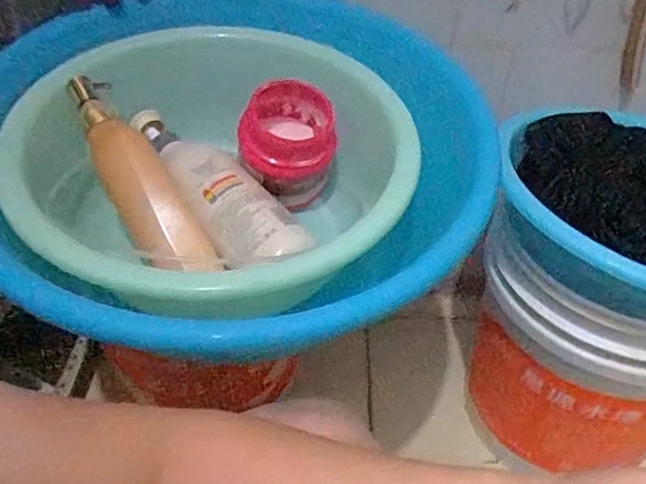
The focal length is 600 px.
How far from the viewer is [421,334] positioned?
3.503ft

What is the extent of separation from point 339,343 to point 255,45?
621 millimetres

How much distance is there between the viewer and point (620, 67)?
0.797 meters

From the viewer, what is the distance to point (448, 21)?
2.458ft

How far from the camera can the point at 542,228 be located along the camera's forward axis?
0.523 m

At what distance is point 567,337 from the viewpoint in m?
0.628

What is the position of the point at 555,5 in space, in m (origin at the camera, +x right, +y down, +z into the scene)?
(0.290, -0.295, 0.750)

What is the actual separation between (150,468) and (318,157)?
346 mm

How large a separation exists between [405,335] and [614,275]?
578 mm

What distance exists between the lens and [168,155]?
59.1cm

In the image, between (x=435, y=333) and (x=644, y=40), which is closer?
(x=644, y=40)

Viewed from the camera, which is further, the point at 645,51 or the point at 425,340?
the point at 425,340

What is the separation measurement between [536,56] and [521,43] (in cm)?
2.9

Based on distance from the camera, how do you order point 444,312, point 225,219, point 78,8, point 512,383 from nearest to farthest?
point 225,219 < point 78,8 < point 512,383 < point 444,312

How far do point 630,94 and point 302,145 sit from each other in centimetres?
51.7

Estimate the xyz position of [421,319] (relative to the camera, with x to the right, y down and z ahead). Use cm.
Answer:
(17.5, 13.7, 106.4)

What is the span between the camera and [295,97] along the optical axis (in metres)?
0.620

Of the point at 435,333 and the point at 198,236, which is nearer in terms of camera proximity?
the point at 198,236

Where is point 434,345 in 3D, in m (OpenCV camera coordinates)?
(0.196, 0.183, 1.063)

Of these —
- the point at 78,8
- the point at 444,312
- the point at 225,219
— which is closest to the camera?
the point at 225,219

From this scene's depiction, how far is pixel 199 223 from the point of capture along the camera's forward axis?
534 mm

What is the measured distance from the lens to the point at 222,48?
638 mm

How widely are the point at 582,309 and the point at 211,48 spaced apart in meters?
0.462
